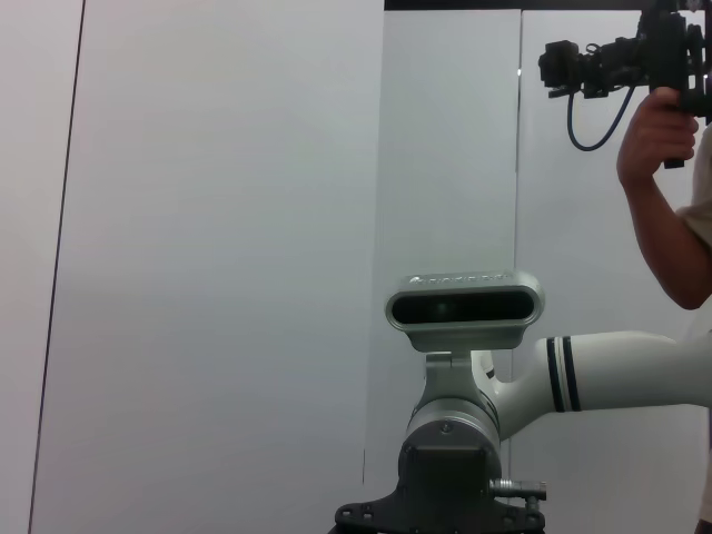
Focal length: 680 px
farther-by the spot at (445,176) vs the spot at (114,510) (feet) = 2.2
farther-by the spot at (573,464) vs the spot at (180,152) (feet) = 1.7
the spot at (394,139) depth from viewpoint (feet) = 5.1
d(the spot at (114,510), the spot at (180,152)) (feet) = 1.5
